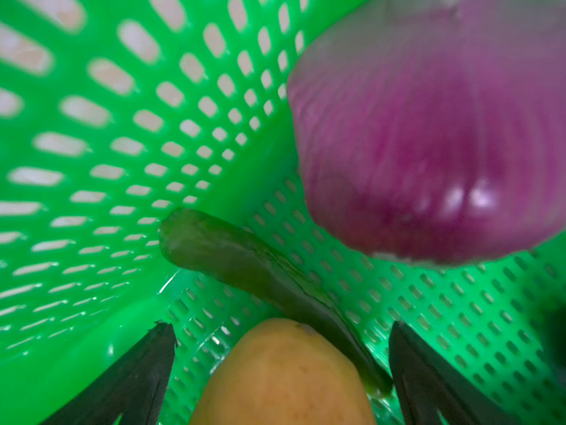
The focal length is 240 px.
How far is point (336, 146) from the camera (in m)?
0.049
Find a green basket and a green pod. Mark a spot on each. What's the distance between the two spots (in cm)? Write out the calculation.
Green basket: at (113, 111), depth ≈ 4.5 cm
Green pod: at (204, 245), depth ≈ 8.6 cm
Offset in the image plane ≈ 3.1 cm
Depth offset = 8.6 − 4.5 = 4.1 cm
Distance = √(offset in the image plane² + depth offset²) = √(3.1² + 4.1²) = 5.1 cm
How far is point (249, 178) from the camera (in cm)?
10.1
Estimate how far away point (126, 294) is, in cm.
10.1
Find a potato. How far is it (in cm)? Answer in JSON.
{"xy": [285, 378], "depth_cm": 6.9}
